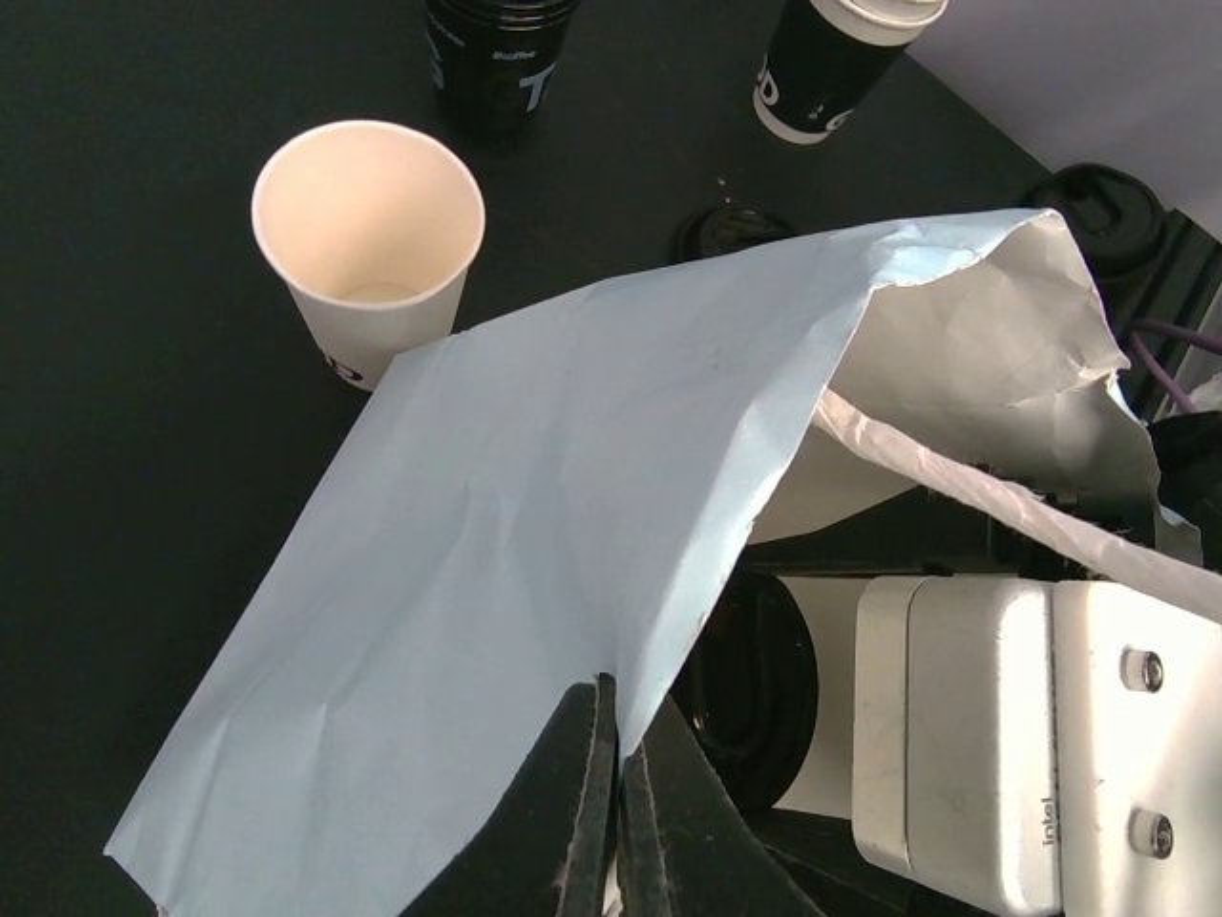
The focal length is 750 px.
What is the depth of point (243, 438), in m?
0.362
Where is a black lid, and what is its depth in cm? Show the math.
Position in the image: (1114, 214)
Edges: (1063, 170), (1149, 261)
Size in pixels = √((1149 - 1063)² + (261 - 170)²) = 125 px
Physical size ≈ 7.6 cm
Distance from the camera = focal length · physical size / size in pixels = 750 · 7.6 / 125 = 45.6 cm
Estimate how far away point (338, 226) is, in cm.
33.0
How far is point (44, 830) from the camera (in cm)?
29.5
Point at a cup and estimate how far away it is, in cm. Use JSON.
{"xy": [367, 211], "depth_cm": 33.1}
